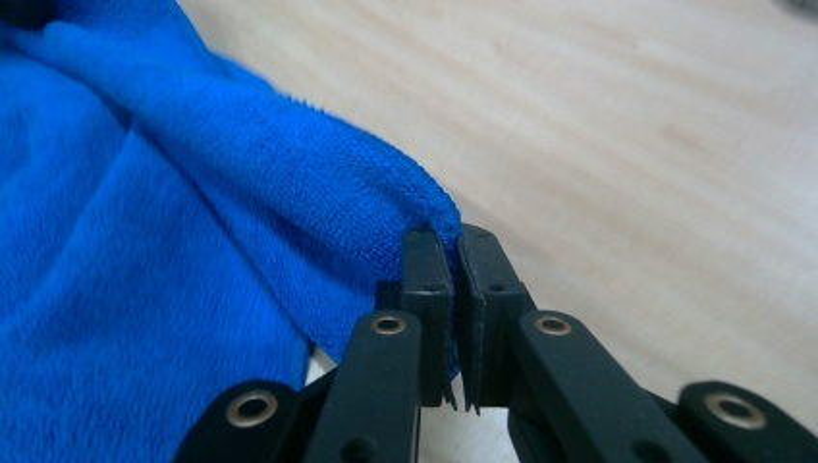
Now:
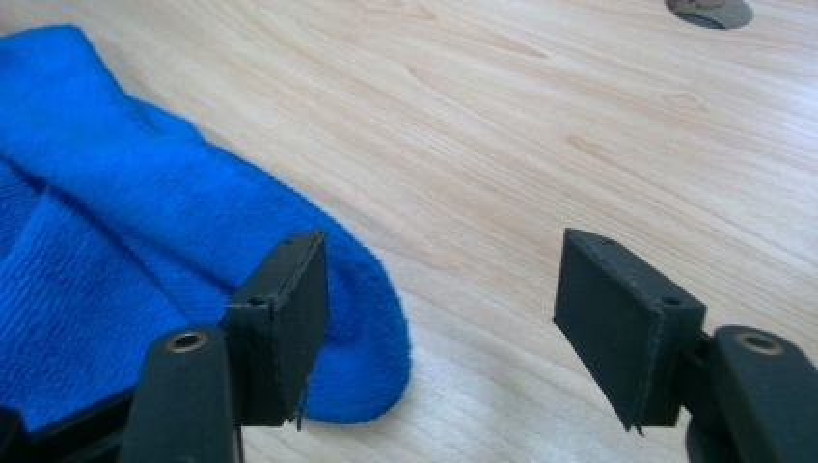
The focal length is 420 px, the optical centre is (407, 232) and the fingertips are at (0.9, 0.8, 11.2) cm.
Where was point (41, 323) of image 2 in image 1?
[123, 264]
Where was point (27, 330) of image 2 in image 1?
[111, 270]
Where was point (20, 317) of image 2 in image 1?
[105, 256]
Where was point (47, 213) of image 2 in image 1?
[132, 152]
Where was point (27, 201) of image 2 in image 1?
[115, 137]
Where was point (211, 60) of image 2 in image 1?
[292, 26]
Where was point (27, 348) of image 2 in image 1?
[111, 287]
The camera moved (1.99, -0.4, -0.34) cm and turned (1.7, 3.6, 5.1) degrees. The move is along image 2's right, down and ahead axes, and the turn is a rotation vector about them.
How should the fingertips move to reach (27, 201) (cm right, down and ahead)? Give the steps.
Same point in image 1: (115, 137)
Lens distortion: small
Corrected for the turn = (115, 137) rotated by (-1.7, -3.6, -5.1) degrees = (69, 174)
Parallax in x = 69 - 27 = 42 px
Pixels from centre = 69 - 407 = -338 px
Depth = (focal length * move right - pixels from centre * move ahead) / parallax = (420 * 1.99 - (-338) * (-0.34)) / 42 = (835.8 - 114.92) / 42 = 720.88 / 42 = 17.2 cm
Right of the camera = (x - centre x) * depth / focal length = (27 - 407) * 17.2 / 420 = -15.6 cm
Down from the camera = (y - centre y) * depth / focal length = (201 - 232) * 17.2 / 420 = -1.3 cm
Offset = (right, down, depth) - fingertips = (-15.6, -1.3, 17.2) - (0.9, 0.8, 11.2) = (-16.5, -2.1, 6.0) cm
Would the fingertips close on that exact spot? no
